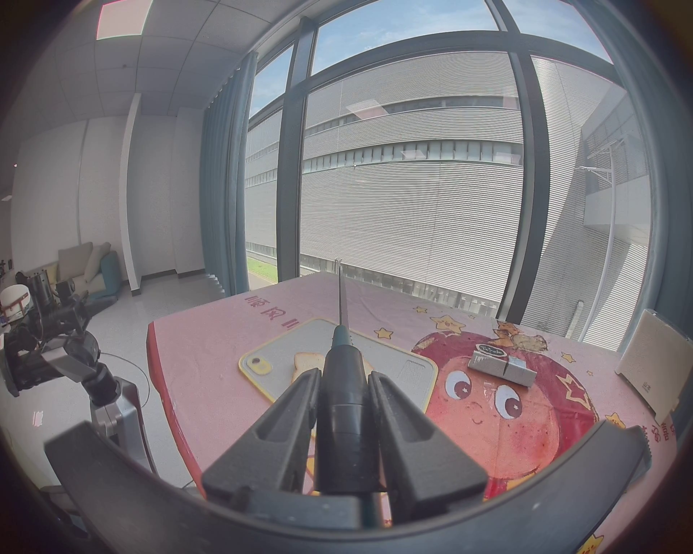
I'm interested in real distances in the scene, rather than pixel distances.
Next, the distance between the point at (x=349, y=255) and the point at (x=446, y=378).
102.0 centimeters

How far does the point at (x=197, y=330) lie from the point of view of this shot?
31.1 centimeters

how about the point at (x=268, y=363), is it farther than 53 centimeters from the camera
no

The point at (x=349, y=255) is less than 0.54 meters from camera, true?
no

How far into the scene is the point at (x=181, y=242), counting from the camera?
237.1 centimeters

